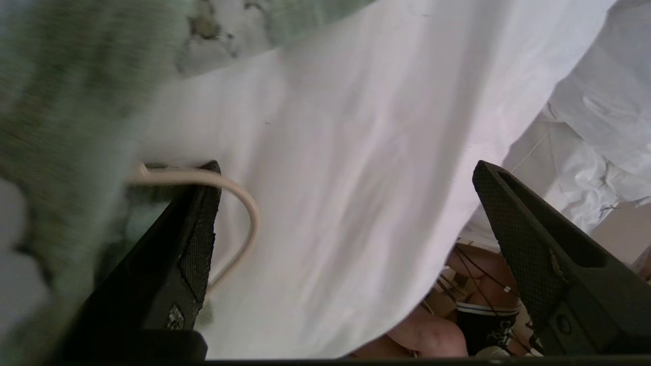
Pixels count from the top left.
Q1. Where along the depth axis is the point at (216, 48), counting from the camera in cm? Roughly is fine. Digits only.
A1. 9

Q2. Where along the depth axis is the point at (417, 68), counting from the camera in cm? Roughly is fine. Digits only.
A2. 13

Q3. Where along the depth axis is the point at (258, 173), counting from the camera in cm? Roughly is fine. Digits only.
A3. 12

Q4. Where along the depth axis is the point at (190, 148), counting from the camera in cm? Roughly is fine. Digits only.
A4. 10

Q5. Where along the depth axis is the point at (405, 77), counting from the camera in cm? Roughly is fine. Digits only.
A5. 13

